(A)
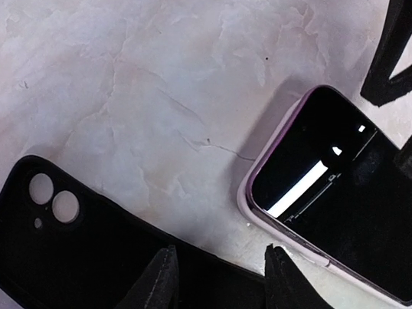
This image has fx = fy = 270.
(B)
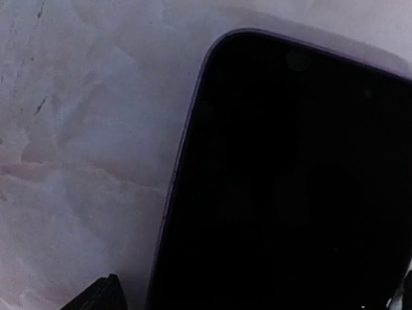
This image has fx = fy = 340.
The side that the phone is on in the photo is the right.
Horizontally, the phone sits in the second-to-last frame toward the right.
